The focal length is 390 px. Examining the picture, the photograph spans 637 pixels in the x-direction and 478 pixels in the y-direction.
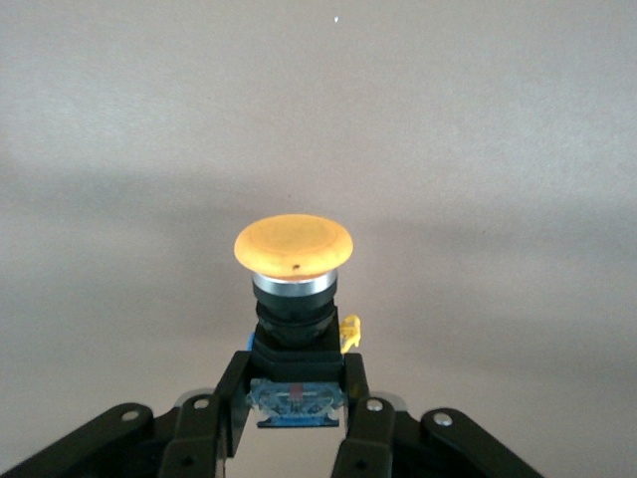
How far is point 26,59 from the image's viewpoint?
0.230 m

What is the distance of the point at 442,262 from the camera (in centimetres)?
24.1

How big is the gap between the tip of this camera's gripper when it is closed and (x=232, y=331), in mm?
106

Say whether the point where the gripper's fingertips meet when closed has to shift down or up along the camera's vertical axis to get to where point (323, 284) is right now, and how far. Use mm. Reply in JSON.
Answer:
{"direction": "up", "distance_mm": 49}

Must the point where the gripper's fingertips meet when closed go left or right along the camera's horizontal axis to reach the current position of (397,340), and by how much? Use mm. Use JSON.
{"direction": "right", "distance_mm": 60}

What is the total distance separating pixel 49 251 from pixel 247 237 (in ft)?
0.668

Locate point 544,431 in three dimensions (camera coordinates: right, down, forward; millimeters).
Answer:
(152, 128, 260)

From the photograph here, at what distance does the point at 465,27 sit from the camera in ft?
0.702

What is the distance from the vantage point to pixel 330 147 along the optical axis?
0.231 meters

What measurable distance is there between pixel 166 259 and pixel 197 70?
0.388 ft

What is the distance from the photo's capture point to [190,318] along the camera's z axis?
0.845 ft

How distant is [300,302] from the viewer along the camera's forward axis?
0.122 metres

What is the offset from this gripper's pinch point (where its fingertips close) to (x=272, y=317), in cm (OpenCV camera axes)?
(-0.6, -3.7, -3.4)

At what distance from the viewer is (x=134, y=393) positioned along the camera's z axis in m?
0.272

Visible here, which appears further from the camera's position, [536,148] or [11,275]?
[11,275]

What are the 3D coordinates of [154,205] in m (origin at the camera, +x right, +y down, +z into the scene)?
(-0.106, -0.024, 0.244)

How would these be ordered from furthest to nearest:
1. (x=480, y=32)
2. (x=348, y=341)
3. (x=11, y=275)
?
(x=11, y=275), (x=480, y=32), (x=348, y=341)

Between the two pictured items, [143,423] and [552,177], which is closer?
[143,423]

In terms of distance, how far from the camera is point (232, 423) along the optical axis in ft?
0.412

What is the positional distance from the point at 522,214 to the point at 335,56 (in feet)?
0.477

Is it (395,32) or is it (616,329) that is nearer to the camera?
(395,32)

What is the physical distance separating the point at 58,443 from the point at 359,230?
17.9cm

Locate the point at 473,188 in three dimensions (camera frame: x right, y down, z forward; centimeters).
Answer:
(9.1, -3.3, 23.1)

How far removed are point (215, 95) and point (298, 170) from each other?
2.60 inches

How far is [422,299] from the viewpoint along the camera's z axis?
0.247 metres

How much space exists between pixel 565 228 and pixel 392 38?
15.3 centimetres

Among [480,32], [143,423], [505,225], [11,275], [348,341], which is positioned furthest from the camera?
[11,275]
